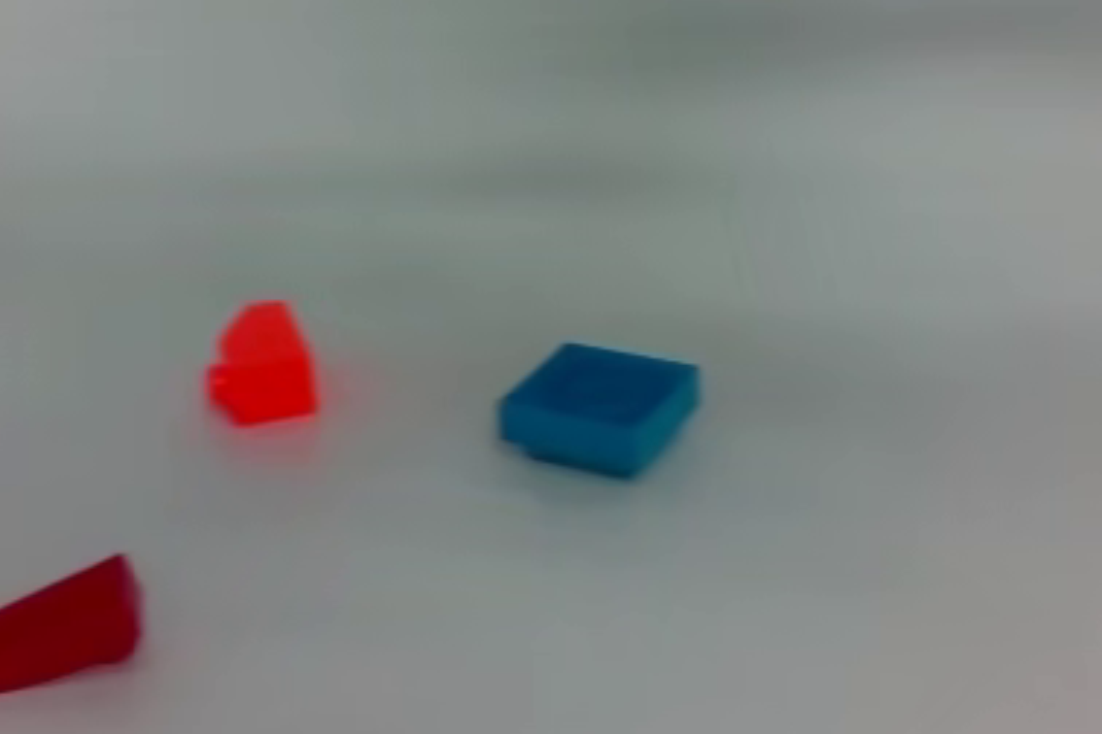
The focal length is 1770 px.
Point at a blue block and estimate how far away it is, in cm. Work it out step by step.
Location: (596, 412)
Edges: (508, 393), (680, 425)
Apparent size = √((680 − 508)² + (425 − 393)²) = 175 px
True size ≈ 3.5 cm
Distance from the camera = focal length × true size / apparent size = 1770 × 3.5 / 175 = 35.4 cm
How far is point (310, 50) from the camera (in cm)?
66.5
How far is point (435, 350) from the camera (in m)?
0.421
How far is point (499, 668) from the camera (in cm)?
30.6
